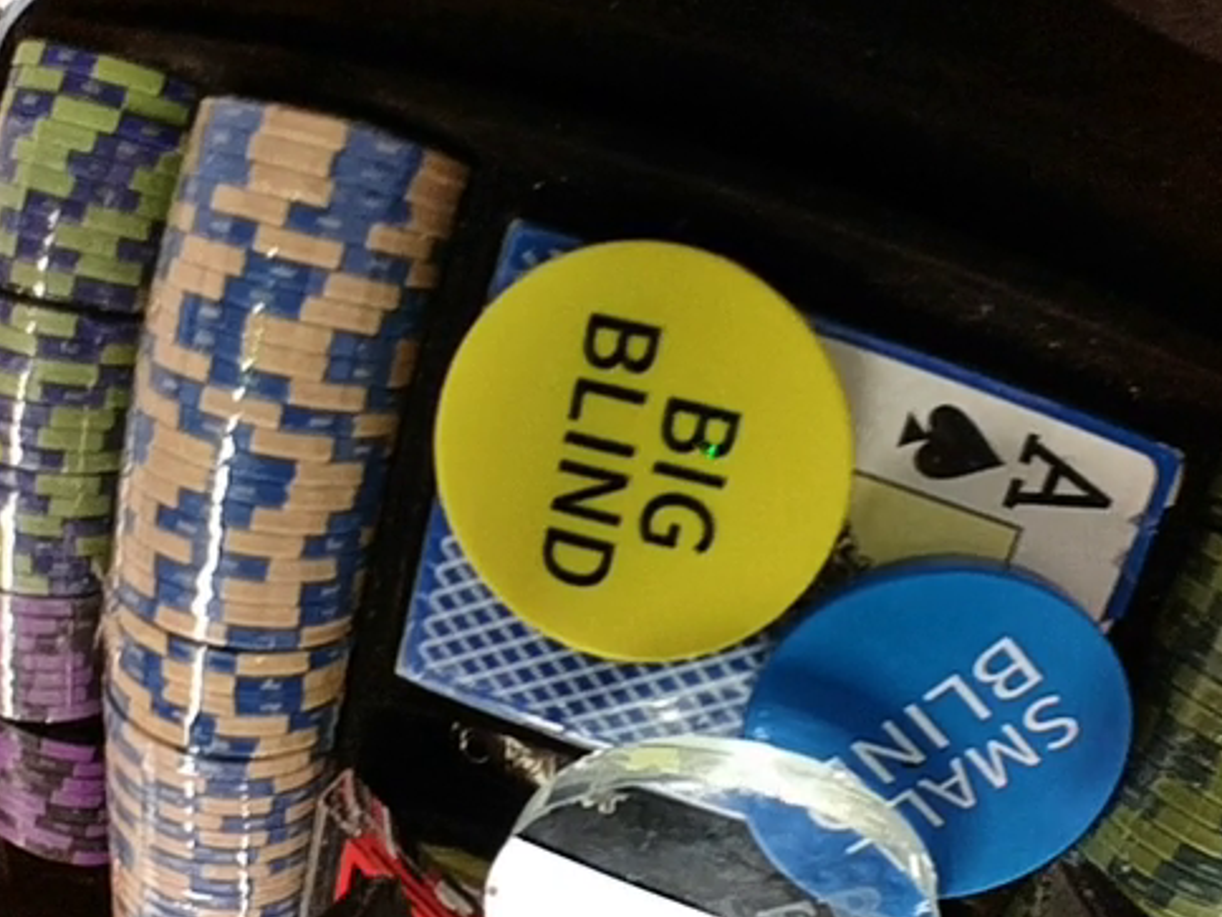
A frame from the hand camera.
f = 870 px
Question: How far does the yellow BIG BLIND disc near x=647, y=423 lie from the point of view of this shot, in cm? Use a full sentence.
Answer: The depth of the yellow BIG BLIND disc near x=647, y=423 is 9.9 centimetres.

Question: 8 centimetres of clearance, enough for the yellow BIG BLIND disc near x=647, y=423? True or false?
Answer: true

